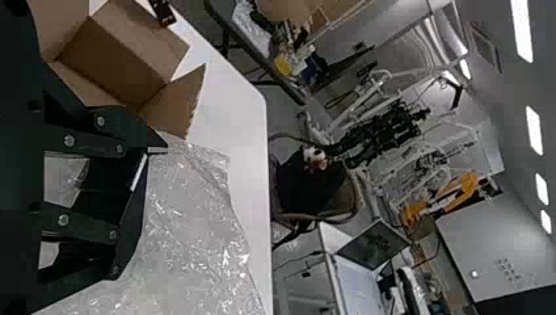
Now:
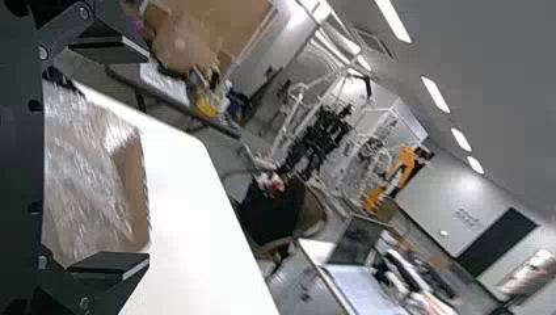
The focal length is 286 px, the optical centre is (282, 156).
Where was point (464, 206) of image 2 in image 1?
[510, 258]
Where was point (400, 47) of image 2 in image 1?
[515, 64]
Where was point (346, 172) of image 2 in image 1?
[396, 175]
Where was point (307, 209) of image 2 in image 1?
[340, 196]
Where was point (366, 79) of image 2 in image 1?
[458, 88]
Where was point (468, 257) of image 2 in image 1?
[490, 309]
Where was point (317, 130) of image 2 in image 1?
[384, 123]
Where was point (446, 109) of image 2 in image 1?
[539, 151]
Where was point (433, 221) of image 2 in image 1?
[468, 258]
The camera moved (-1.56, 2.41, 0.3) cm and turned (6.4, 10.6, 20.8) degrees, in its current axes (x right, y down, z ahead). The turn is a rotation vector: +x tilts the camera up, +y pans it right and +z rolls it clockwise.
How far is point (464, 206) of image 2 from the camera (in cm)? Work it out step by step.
In image 1: (510, 258)
Lens distortion: small
Corrected for the turn = (510, 258) rotated by (-6.4, -10.6, -20.8) degrees = (463, 208)
Shift in y = 208 − 206 = 2 px, too small to triangulate
Estimated depth ≈ 854.2 cm
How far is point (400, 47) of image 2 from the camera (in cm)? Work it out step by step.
In image 1: (515, 64)
Lens distortion: small
Corrected for the turn = (515, 64) rotated by (-6.4, -10.6, -20.8) degrees = (398, 49)
Shift in x = 398 − 400 = -2 px, too small to triangulate
Estimated depth ≈ 475.3 cm
